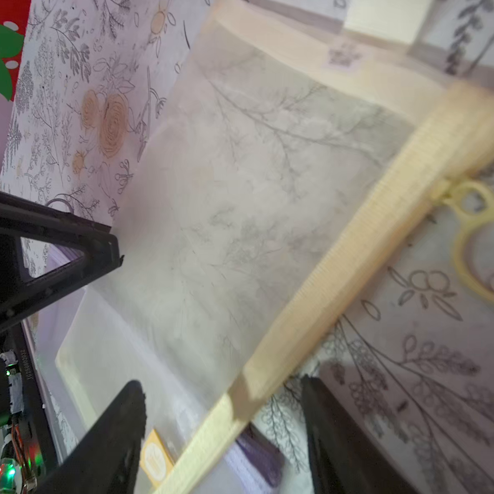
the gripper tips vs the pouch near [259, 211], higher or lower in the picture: lower
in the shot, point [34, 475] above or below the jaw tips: below
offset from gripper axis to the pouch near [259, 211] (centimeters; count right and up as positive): (1.4, 4.7)
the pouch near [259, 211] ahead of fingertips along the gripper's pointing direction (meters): 0.043
